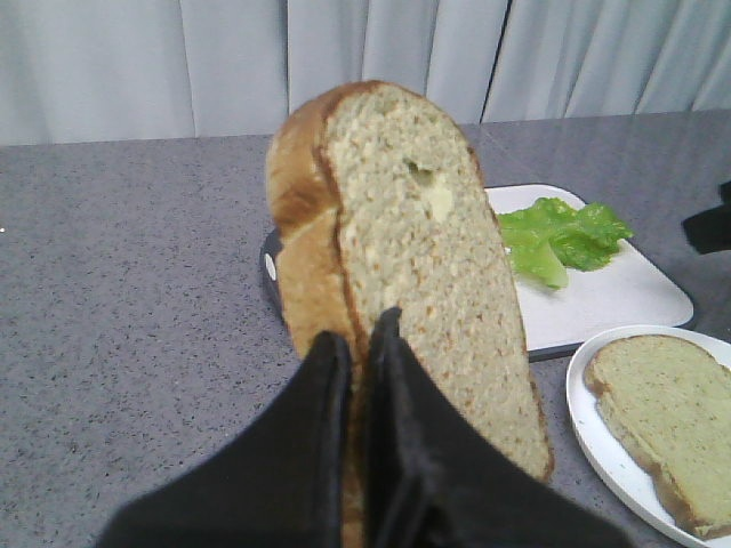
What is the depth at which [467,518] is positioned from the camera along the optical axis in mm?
57

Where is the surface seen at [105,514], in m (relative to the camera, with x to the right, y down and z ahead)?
(-0.144, 0.146, 0.311)

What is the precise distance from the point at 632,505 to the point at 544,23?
625 mm

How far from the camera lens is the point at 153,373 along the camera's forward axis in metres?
0.391

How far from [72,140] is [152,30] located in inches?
6.54

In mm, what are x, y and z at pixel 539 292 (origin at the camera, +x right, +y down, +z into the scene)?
(151, 38, 489)

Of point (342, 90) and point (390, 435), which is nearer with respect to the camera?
point (390, 435)

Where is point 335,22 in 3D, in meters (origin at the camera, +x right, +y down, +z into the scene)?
(-0.037, -0.267, 0.663)

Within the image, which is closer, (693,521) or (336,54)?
(693,521)

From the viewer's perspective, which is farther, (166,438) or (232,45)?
(232,45)

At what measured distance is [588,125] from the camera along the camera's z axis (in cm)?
82.6

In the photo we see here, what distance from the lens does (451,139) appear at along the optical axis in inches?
6.64

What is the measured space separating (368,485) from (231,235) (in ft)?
1.470

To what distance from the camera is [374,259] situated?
0.126 metres

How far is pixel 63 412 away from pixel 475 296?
312 millimetres

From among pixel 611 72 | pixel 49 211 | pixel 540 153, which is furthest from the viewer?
pixel 611 72

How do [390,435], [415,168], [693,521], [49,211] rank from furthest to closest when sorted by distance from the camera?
[49,211], [693,521], [415,168], [390,435]

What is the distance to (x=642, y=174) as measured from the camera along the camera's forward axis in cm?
71.0

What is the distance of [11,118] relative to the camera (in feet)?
2.066

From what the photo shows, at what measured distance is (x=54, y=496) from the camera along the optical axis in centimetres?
31.7

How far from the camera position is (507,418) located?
172 millimetres

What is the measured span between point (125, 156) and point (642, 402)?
22.31 inches

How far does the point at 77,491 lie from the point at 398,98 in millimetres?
301
